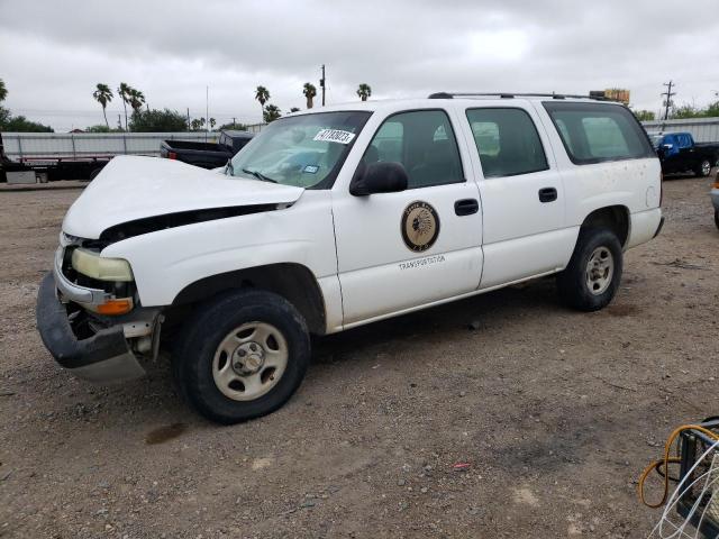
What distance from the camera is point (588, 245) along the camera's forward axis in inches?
197

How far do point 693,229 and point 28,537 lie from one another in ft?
32.9

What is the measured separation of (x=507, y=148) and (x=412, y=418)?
7.34 feet

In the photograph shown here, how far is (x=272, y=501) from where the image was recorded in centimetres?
276

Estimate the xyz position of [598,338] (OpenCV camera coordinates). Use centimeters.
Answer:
(189, 55, 471)

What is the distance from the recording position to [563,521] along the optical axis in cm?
257

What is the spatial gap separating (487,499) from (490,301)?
3.16m

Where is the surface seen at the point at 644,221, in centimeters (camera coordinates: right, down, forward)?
(262, -44, 546)

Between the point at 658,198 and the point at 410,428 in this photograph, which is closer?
the point at 410,428

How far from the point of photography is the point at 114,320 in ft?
10.2

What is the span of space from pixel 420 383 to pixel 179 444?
1.57m

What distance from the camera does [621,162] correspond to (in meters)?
5.20

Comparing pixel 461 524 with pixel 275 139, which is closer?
pixel 461 524

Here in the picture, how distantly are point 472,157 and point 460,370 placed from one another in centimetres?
151

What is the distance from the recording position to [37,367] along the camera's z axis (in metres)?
4.32

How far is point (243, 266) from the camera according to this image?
10.7ft

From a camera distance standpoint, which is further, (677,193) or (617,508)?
(677,193)

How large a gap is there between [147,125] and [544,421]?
167 feet

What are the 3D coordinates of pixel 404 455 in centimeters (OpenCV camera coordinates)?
(24, 97, 310)

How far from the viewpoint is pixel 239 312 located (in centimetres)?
327

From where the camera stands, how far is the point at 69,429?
3.48m

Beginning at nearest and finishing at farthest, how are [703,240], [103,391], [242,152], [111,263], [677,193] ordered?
[111,263] → [103,391] → [242,152] → [703,240] → [677,193]

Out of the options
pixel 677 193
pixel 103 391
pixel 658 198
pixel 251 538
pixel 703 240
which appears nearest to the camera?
pixel 251 538
